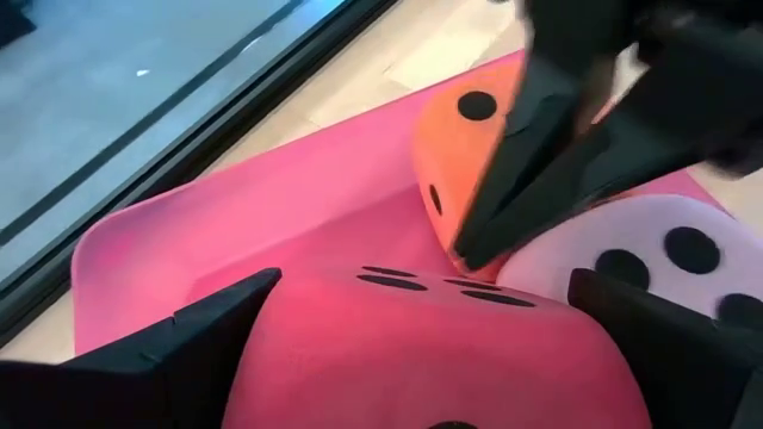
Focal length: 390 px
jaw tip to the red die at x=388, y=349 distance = 0.030 m.
